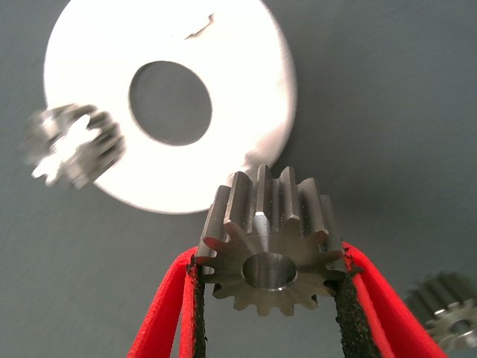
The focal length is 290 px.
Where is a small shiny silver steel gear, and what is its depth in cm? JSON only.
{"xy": [270, 247], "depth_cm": 7.6}
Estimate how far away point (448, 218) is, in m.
0.198
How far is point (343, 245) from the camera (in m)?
0.076
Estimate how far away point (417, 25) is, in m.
0.153
